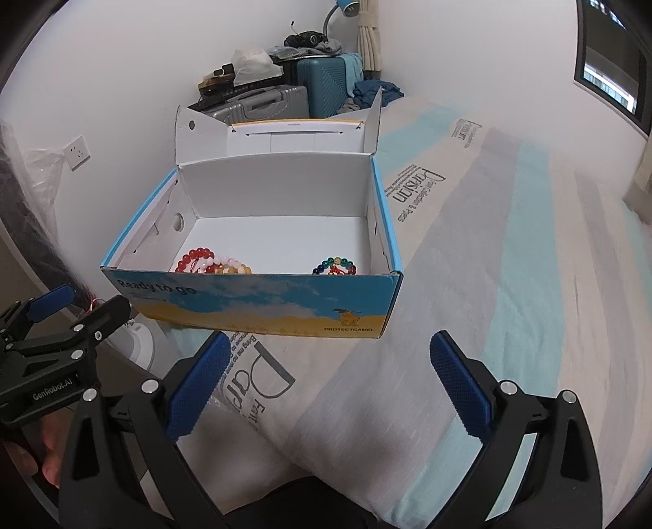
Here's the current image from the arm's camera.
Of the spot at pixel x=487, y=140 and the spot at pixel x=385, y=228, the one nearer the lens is the spot at pixel x=385, y=228.
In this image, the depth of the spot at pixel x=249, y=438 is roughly 65.8 cm.
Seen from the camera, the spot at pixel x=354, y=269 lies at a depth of 34.5 cm.
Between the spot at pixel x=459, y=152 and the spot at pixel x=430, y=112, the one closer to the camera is the spot at pixel x=459, y=152.
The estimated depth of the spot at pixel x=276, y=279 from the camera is 20.4 cm.
